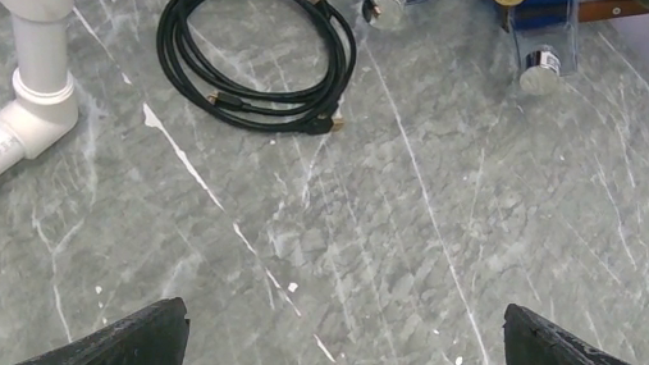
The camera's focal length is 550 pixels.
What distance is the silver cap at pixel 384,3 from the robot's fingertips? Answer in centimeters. 36.2 centimetres.
